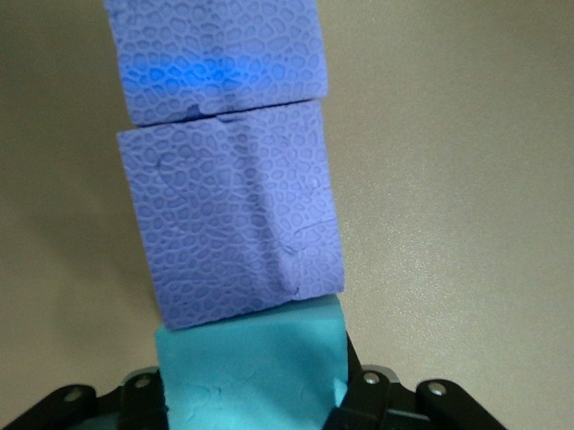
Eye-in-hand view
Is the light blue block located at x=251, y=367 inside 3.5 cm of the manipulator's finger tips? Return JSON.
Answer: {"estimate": false}
